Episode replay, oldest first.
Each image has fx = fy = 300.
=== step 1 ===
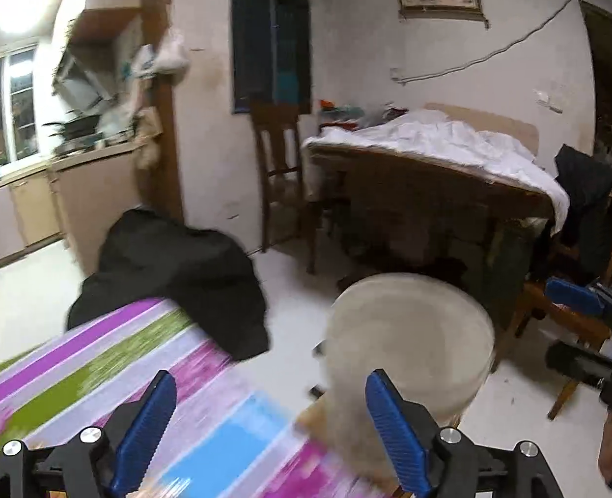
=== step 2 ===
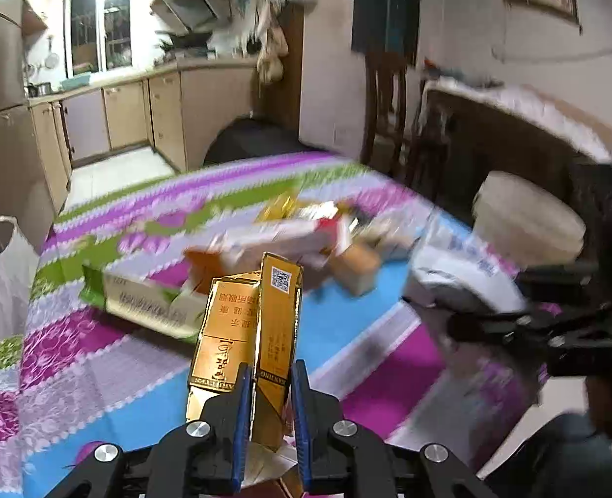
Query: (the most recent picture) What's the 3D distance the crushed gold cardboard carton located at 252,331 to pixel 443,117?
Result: ~140cm
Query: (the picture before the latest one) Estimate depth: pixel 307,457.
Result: Maybe 26cm.
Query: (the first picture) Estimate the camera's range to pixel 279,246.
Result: Around 204cm.
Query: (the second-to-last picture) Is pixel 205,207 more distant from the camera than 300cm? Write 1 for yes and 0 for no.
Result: 0
